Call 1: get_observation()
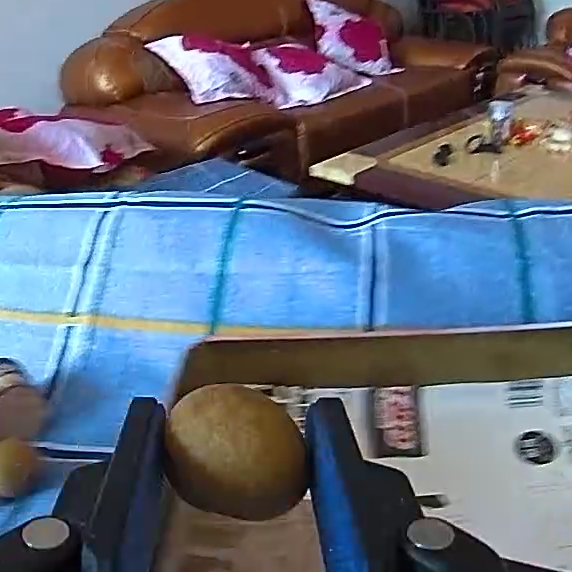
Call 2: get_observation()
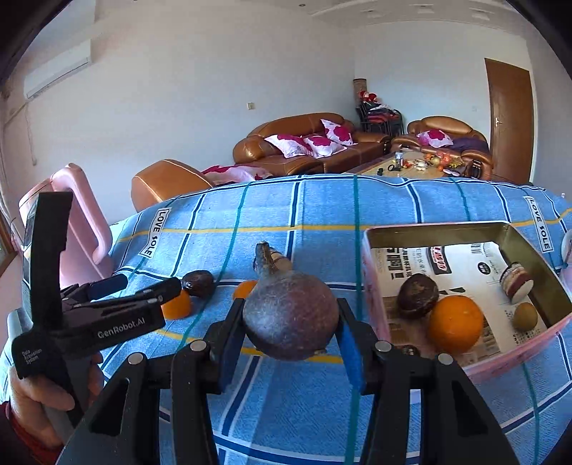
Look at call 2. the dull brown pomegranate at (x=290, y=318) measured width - 4.3 cm
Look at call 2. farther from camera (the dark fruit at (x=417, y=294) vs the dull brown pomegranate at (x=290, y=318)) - the dark fruit
